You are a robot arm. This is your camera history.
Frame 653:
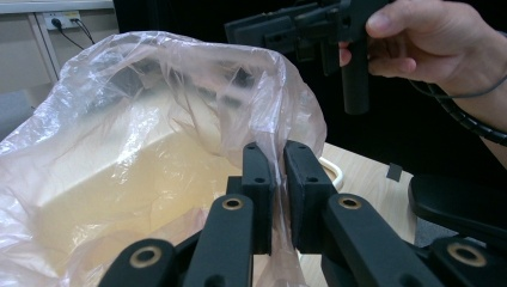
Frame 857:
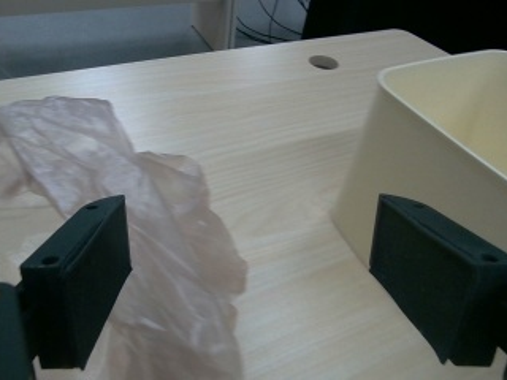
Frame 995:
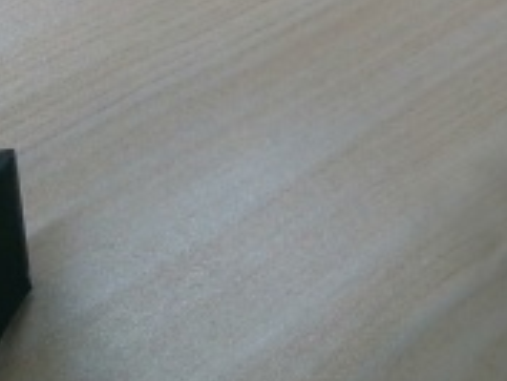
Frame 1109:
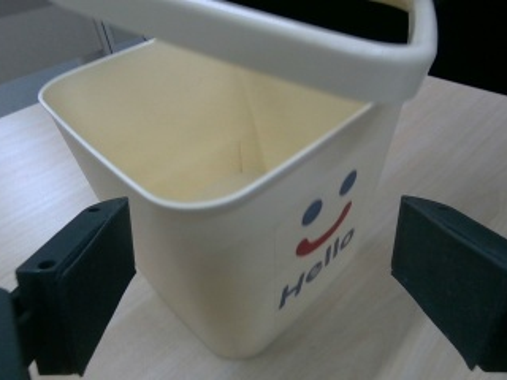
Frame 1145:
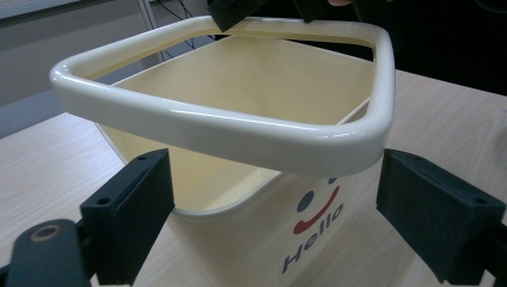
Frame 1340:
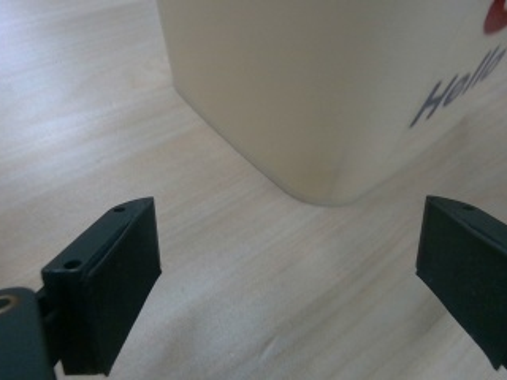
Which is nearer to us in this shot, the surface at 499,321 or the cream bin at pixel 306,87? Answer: That's the surface at 499,321.
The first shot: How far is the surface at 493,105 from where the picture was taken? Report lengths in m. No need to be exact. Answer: 0.24 metres from the camera.
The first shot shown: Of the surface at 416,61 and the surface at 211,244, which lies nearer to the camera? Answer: The closer one is the surface at 211,244.
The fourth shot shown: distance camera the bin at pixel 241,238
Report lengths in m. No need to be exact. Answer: Looks like 0.13 metres.
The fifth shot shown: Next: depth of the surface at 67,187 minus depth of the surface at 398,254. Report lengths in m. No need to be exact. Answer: Roughly 0.11 metres farther from the camera.
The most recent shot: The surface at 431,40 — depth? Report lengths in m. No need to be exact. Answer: Depth: 0.10 metres.
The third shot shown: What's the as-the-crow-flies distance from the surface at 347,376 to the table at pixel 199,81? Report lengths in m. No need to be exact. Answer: Roughly 0.06 metres.
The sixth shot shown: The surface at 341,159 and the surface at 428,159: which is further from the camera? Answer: The surface at 428,159 is deeper.
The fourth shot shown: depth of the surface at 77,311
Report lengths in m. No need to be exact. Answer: It's about 0.07 metres away.
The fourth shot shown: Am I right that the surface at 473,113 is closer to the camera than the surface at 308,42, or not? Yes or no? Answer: no
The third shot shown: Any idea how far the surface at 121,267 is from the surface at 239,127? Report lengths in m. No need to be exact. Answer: Close to 0.03 metres.
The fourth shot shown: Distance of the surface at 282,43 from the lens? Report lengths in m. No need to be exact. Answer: It's about 0.12 metres away.
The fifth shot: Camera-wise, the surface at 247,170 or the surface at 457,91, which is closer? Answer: The surface at 247,170 is closer to the camera.
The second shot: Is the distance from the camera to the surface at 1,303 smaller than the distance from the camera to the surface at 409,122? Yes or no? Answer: yes
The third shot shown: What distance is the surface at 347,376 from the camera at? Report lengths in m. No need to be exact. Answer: The surface at 347,376 sits about 0.10 metres away.
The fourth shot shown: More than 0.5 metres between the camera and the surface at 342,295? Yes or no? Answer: no
